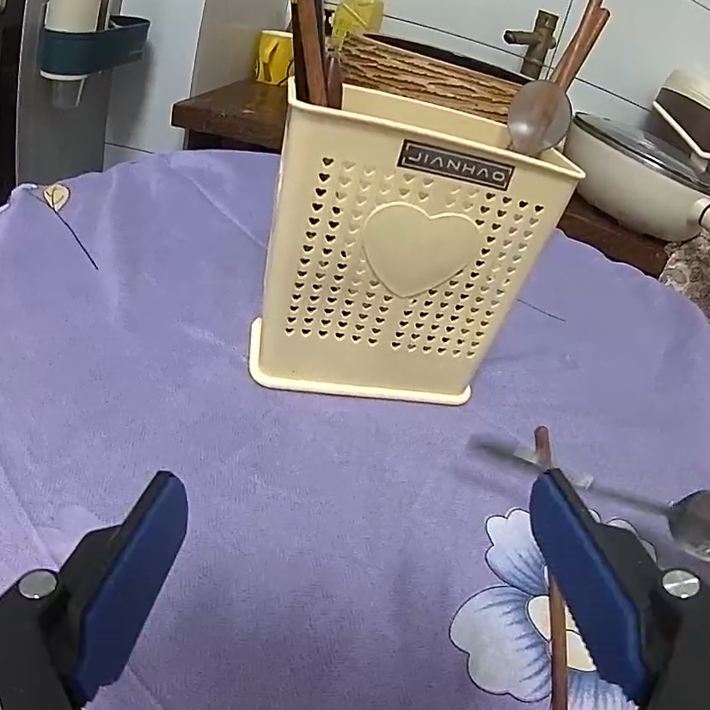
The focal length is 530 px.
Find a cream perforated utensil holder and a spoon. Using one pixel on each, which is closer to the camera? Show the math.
Cream perforated utensil holder: at (411, 225), depth ~ 23.5 cm
Spoon: at (702, 520), depth ~ 19.7 cm
Depths: 19.7 < 23.5
Closer to the camera: spoon
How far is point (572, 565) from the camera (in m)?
0.089
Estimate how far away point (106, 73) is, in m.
0.749
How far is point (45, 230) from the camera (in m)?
0.349
